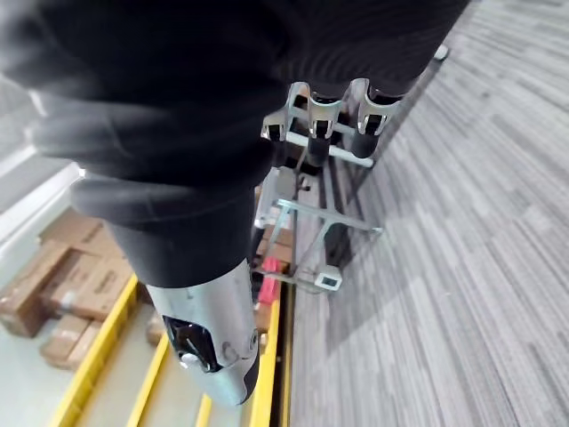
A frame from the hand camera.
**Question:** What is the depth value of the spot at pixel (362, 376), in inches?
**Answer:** The depth of the spot at pixel (362, 376) is 48.4 inches.

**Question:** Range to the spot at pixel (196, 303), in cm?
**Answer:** Measured from the camera, the spot at pixel (196, 303) is 8.6 centimeters away.

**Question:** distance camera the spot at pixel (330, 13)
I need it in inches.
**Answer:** The range from the camera to the spot at pixel (330, 13) is 2.1 inches.

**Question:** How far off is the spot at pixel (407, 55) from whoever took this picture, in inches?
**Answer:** Measured from the camera, the spot at pixel (407, 55) is 2.8 inches away.

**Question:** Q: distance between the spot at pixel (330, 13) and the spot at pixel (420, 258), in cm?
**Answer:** The real-world distance between the spot at pixel (330, 13) and the spot at pixel (420, 258) is approximately 118.2 centimeters.

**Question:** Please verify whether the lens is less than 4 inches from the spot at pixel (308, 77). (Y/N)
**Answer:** Y

